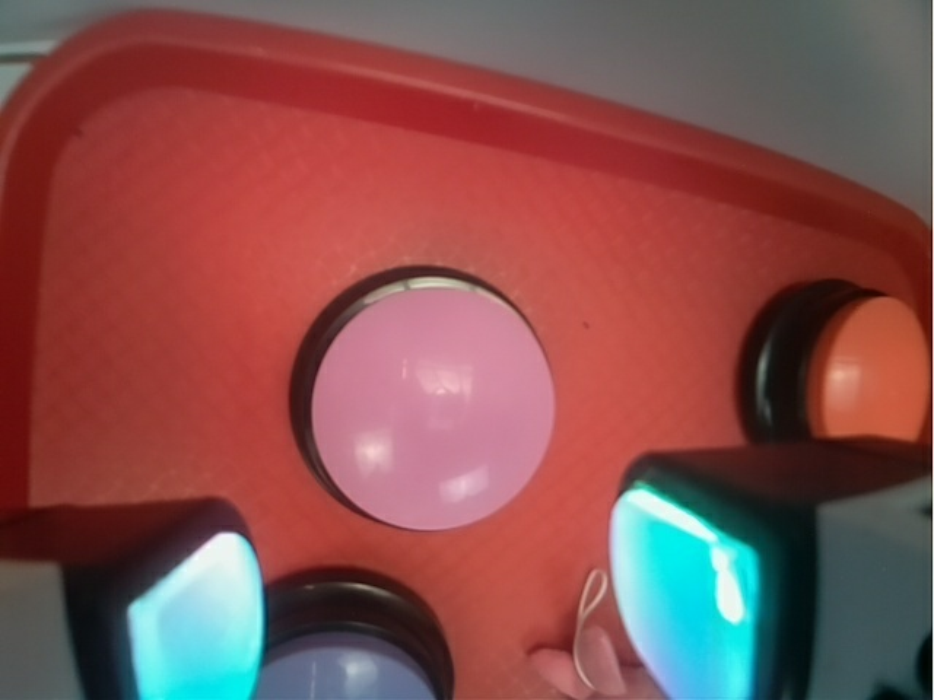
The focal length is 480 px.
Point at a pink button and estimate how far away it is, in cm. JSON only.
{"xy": [429, 403], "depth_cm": 13.5}
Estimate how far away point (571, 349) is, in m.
0.177
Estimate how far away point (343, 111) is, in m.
0.154
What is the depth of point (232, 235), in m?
0.153
